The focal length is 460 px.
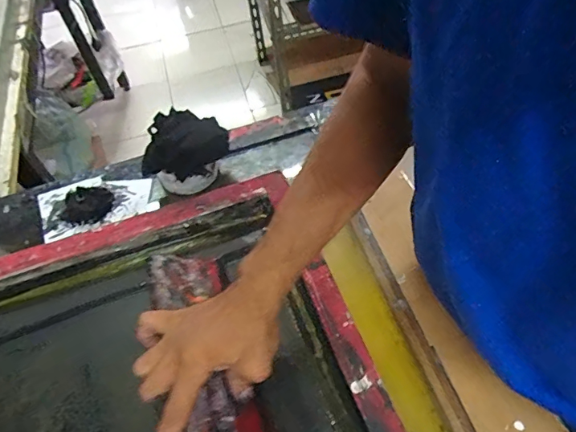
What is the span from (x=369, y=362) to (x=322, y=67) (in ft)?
5.38

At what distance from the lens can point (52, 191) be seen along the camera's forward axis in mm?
601

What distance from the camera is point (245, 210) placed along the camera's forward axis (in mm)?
555

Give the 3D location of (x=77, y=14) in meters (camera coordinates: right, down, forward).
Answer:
(-0.608, -0.584, 1.337)

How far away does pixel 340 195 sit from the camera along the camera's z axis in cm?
41.7

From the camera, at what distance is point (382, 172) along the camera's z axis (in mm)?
435

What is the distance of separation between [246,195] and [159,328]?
0.20 metres

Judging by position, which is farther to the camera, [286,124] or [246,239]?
[286,124]

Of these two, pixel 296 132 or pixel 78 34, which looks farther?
pixel 78 34

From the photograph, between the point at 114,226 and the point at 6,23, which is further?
the point at 6,23

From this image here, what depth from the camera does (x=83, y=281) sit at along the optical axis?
530mm

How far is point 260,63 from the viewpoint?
188.8 centimetres

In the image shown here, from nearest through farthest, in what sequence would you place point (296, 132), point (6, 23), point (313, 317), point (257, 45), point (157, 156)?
point (313, 317) → point (157, 156) → point (296, 132) → point (6, 23) → point (257, 45)

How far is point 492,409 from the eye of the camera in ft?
1.43

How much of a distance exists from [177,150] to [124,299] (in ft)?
0.59

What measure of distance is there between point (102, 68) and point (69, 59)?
112 millimetres

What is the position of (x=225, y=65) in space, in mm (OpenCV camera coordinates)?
(-261, -627, 1924)

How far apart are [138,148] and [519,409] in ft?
5.25

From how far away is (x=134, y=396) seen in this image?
1.469 ft

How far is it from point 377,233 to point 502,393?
0.21m

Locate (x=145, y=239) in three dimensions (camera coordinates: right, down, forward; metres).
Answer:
(-0.164, 0.027, 0.535)

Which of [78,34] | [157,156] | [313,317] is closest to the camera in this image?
[313,317]

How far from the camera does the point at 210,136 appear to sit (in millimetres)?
570
